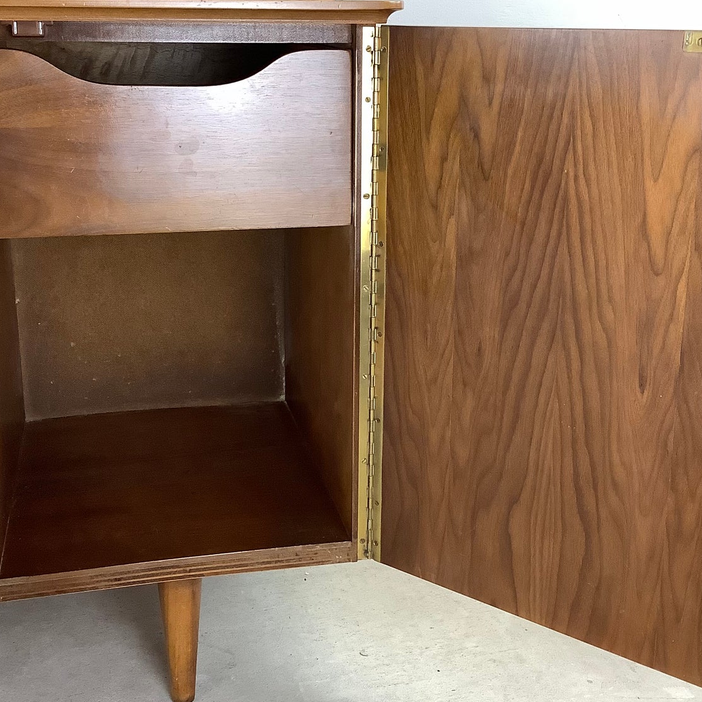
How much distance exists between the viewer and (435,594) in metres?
1.36

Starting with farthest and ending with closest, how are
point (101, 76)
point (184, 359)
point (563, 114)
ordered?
point (184, 359) → point (101, 76) → point (563, 114)

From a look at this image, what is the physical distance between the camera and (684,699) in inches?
44.9

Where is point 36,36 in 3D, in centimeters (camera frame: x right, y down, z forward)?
(-28, -28, 82)

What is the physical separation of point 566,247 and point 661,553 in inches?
11.5

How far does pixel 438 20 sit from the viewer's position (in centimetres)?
143

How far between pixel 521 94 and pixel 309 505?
0.58m

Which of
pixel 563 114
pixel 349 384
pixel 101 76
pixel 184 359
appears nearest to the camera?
pixel 563 114

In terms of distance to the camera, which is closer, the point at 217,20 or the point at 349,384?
the point at 217,20

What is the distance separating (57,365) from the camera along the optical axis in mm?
1441

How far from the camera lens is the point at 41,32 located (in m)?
0.82

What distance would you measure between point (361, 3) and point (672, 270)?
0.36 metres

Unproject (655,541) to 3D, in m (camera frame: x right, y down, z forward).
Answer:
(0.28, 0.17, 0.85)

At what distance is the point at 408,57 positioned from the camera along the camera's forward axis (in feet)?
2.88

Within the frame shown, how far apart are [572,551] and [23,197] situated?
61cm

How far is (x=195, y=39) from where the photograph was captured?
870mm

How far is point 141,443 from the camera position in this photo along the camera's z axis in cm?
136

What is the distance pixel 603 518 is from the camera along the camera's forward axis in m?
0.88

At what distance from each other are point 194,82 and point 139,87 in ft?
1.53

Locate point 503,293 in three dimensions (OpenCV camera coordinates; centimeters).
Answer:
(15, -5, 88)

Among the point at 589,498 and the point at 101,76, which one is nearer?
the point at 589,498

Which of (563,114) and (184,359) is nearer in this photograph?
(563,114)

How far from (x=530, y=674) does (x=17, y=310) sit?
34.9 inches
